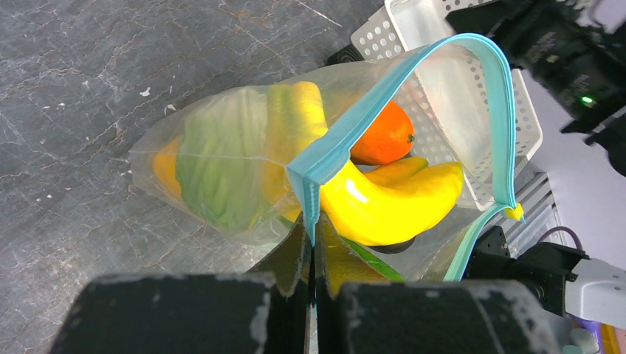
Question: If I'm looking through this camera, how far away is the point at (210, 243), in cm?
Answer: Roughly 32 cm.

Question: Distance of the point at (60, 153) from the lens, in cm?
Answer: 26 cm from the camera.

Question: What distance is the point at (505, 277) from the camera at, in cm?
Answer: Maybe 44 cm.

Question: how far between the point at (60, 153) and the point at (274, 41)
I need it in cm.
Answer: Close to 24 cm.

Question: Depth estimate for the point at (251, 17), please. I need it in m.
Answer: Maybe 0.35 m.

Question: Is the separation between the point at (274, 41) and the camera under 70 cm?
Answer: Yep

